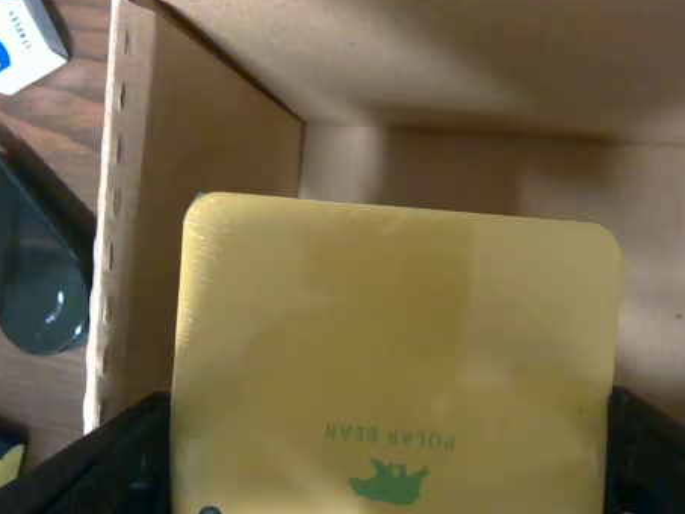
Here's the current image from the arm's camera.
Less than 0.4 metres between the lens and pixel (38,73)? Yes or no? Yes.
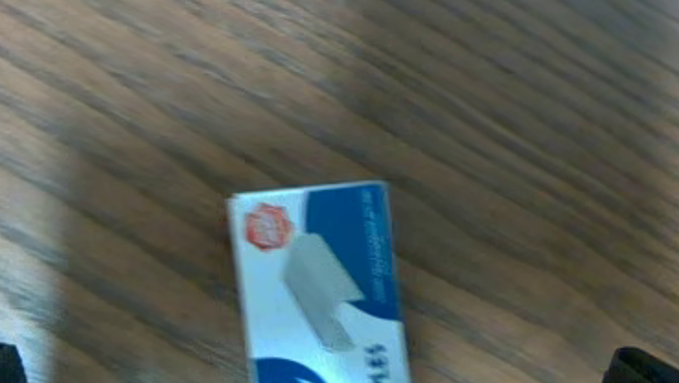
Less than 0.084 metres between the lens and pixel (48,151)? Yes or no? No.
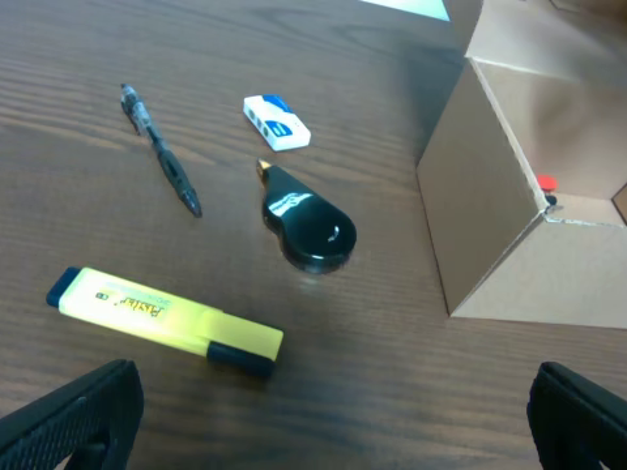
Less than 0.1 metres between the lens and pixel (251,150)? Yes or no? No.
